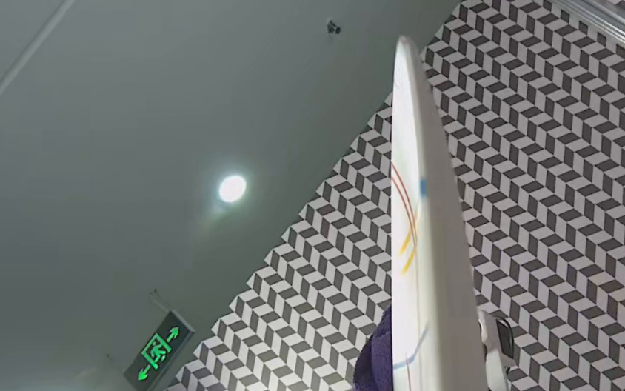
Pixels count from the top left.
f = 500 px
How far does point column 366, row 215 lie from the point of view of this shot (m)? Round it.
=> 0.87 m
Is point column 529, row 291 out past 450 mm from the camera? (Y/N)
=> Y
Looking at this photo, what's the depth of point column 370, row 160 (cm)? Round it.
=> 90 cm
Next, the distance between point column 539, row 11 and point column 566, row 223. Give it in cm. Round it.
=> 37 cm
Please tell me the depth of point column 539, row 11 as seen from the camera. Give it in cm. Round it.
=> 86 cm
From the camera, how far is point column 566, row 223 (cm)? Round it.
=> 72 cm
